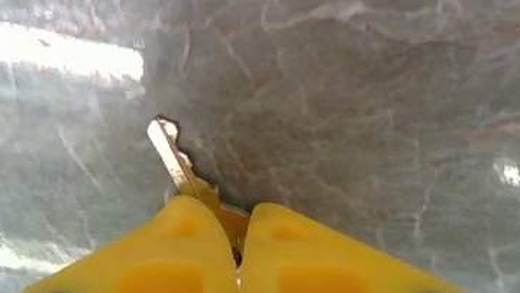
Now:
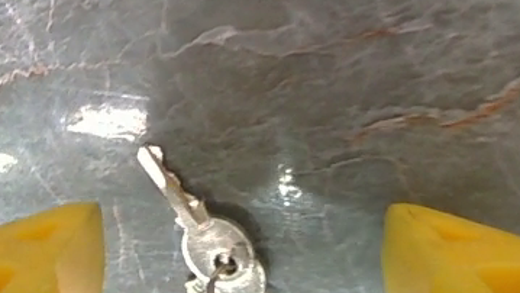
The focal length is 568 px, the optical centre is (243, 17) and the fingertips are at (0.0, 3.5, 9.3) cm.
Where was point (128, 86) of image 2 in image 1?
[212, 57]
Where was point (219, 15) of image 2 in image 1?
out of view
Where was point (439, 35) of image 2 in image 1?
out of view
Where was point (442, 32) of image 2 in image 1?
out of view
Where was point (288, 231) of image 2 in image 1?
[373, 229]
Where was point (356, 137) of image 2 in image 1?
[478, 138]
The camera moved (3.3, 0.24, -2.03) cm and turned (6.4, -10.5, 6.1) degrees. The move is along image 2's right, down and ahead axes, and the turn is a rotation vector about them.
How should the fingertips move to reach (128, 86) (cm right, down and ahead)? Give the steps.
In image 1: (212, 57)
Lens distortion: small
Corrected for the turn = (212, 57) rotated by (-6.4, 10.5, -6.1) degrees = (325, 120)
Parallax in x = 325 − 128 = 197 px
Pixels from centre = 325 − 243 = 82 px
Depth = (focal length × move right − pixels from centre × move ahead) / parallax = (568 × 3.3 − 82 × (-2.03)) / 197 = (1874.4 − (-166.46)) / 197 = 2040.86 / 197 = 10.4 cm
Right of the camera = (x − centre x) × depth / focal length = (128 − 243) × 10.4 / 568 = -2.1 cm
Down from the camera = (y − centre y) × depth / focal length = (86 − 17) × 10.4 / 568 = 1.3 cm
Offset = (right, down, depth) − fingertips = (-2.1, 1.3, 10.4) − (0.0, 3.5, 9.3) = (-2.1, -2.2, 1.1) cm
Would closing now pinch that exact spot? no
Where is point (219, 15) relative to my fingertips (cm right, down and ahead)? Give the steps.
In image 1: out of view, so can't triangulate
Depth by eye ≈ 9.6 cm
Right of the camera = (x − centre x) × depth / focal length = (219 − 243) × 9.6 / 568 = -0.4 cm
Down from the camera = (y − centre y) × depth / focal length = (15 − 17) × 9.6 / 568 = 0.0 cm
Offset = (right, down, depth) − fingertips = (-0.4, 0.0, 9.6) − (0.0, 3.5, 9.3) = (-0.4, -3.5, 0.3) cm
Would closing now pinch that exact spot? no
